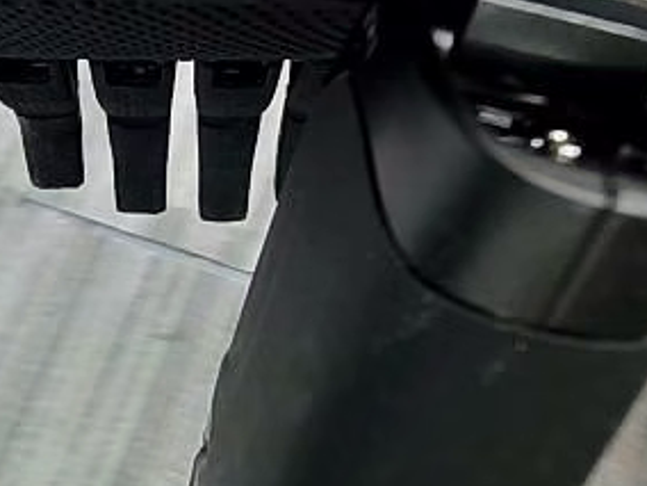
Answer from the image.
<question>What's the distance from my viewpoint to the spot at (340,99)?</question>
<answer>3 in</answer>
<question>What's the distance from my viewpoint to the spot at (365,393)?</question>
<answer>3 in</answer>
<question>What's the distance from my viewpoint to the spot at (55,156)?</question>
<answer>6 in</answer>
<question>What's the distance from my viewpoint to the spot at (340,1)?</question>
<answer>3 in</answer>
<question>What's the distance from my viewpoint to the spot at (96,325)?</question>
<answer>23 in</answer>
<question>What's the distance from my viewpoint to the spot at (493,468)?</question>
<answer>3 in</answer>
